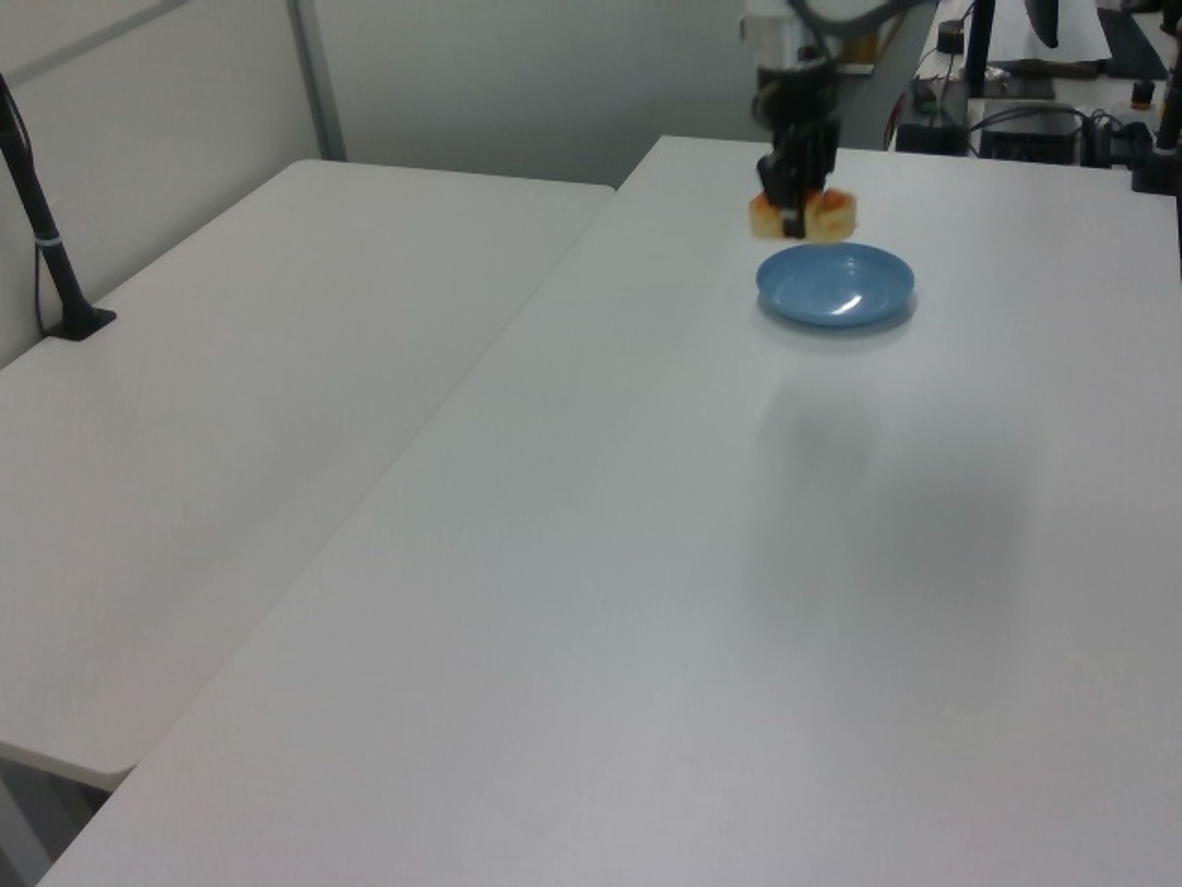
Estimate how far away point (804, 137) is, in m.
1.107
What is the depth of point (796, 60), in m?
1.036
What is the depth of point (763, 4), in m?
1.022
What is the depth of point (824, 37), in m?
1.030
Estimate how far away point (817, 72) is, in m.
1.062
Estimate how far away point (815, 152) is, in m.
1.136
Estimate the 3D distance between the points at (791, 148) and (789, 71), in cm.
7.3
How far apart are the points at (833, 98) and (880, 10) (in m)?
0.187
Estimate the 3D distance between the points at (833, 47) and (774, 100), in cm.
7.1
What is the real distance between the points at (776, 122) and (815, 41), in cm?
8.6
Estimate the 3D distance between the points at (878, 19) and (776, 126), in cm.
19.3
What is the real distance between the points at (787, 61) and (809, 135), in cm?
9.7
